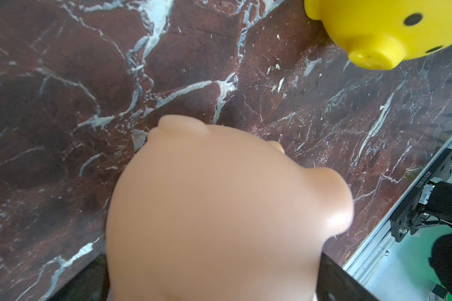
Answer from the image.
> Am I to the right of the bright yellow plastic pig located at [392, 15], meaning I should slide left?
No
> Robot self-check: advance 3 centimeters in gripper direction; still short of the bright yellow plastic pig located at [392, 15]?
Yes
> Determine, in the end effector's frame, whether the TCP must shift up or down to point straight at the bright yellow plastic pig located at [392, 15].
Up
